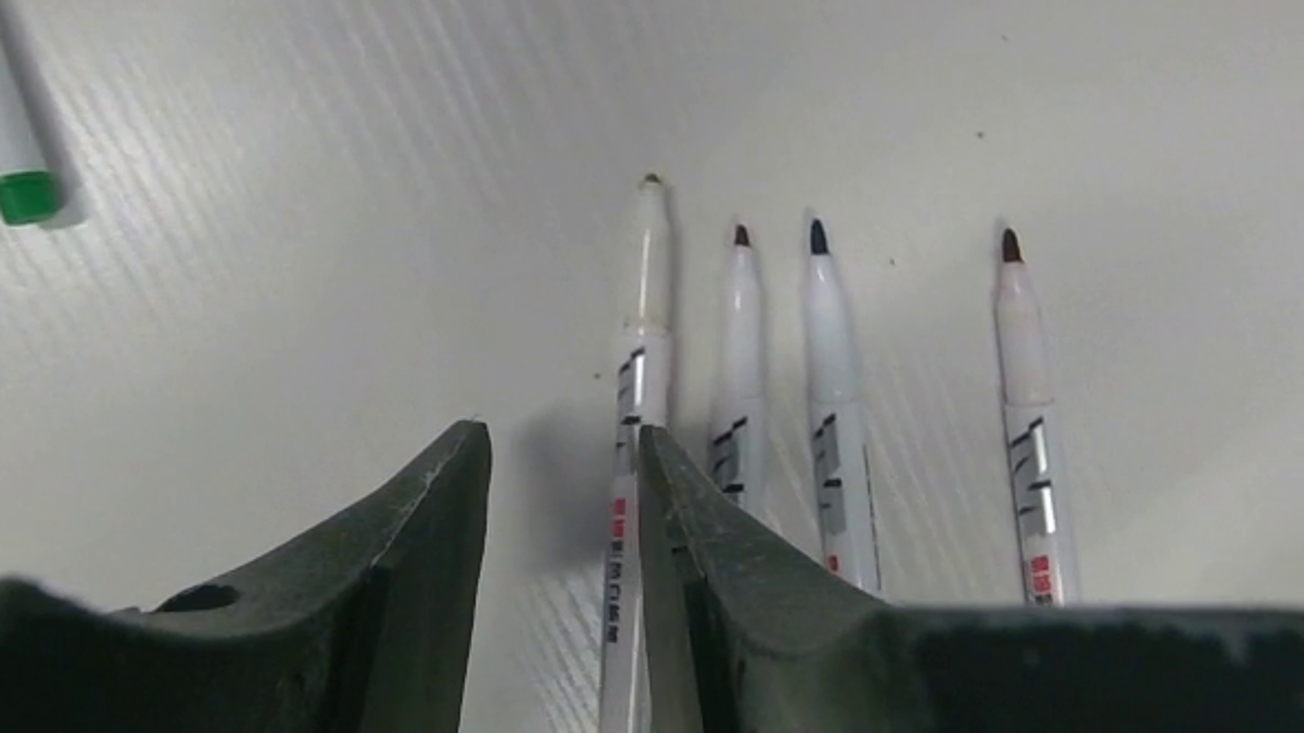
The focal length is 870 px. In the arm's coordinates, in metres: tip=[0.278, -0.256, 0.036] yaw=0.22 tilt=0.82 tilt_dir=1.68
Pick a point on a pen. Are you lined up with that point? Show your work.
Pen: pixel (646, 344)
Spot straight below the gripper: (590, 428)
Gap right in the picture ≈ 0.010 m
Gap up in the picture ≈ 0.017 m
Picture right, in the arm's axes = (cos(yaw), sin(yaw)) = (cos(0.22), sin(0.22)) = (0.976, 0.218)
Picture up, in the arm's axes = (-sin(yaw), cos(yaw)) = (-0.218, 0.976)
Move = gap right × picture right + gap up × picture up = 0.010 × (0.976, 0.218) + 0.017 × (-0.218, 0.976) = (0.006, 0.019) m
Target = tip + move = (0.278, -0.256) + (0.006, 0.019) = (0.284, -0.237) m
Distance to move = √(0.006² + 0.019²) = 0.01992 m
Lined up (within 0.02 m)? 0.01992 < 0.02, so yes
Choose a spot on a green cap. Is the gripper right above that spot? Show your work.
Green cap: pixel (29, 197)
Spot straight below the gripper: (590, 428)
Gap right in the picture ≈ -0.102 m
Gap up in the picture ≈ 0.044 m
Picture right, in the arm's axes = (cos(yaw), sin(yaw)) = (cos(0.22), sin(0.22)) = (0.976, 0.218)
Picture up, in the arm's axes = (-sin(yaw), cos(yaw)) = (-0.218, 0.976)
Move = gap right × picture right + gap up × picture up = -0.102 × (0.976, 0.218) + 0.044 × (-0.218, 0.976) = (-0.109, 0.021) m
Target = tip + move = (0.278, -0.256) + (-0.109, 0.021) = (0.169, -0.235) m
Distance to move = √((-0.109)² + 0.021²) = 0.111 m
Lined up (within 0.02 m)? 0.111 ≥ 0.02, so no
